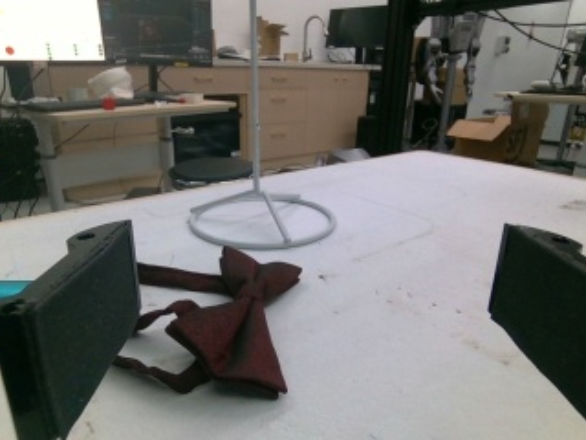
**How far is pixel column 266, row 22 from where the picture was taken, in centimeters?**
324.6 centimeters or so.

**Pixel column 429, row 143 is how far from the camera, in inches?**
It's roughly 155.2 inches from the lens.

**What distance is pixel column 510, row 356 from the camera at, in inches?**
Pixel column 510, row 356 sits about 8.2 inches away.

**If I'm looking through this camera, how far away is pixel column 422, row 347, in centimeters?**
That's 21.2 centimeters.

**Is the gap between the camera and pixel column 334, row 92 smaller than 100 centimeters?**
no

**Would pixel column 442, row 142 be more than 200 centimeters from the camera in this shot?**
yes

